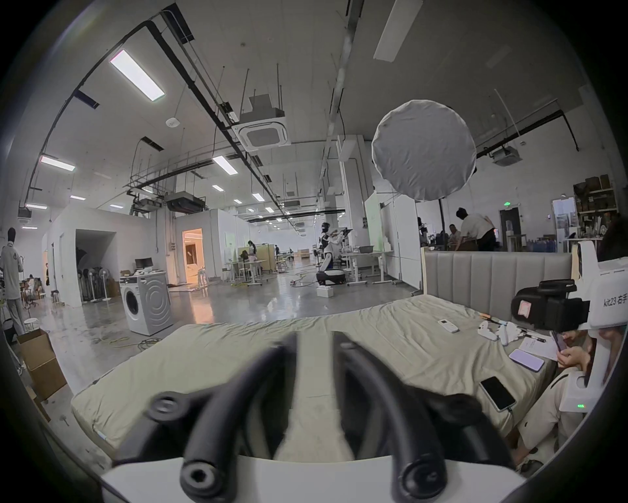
How far into the scene is pixel 415,288, counting from the camera in meters?
Answer: 3.13
In this picture, how far from the camera is pixel 177,388 in meters?
Answer: 0.46
distance camera pixel 199,163
Report lengths in meters.
Answer: 4.37
If I'm looking through this camera, how far away is pixel 162,232 in meters?
Answer: 5.77
Measure pixel 439,197 to pixel 152,244, straight line. Report lengths in meters.
Answer: 8.76
the depth at pixel 439,197 in meters?
Answer: 1.30
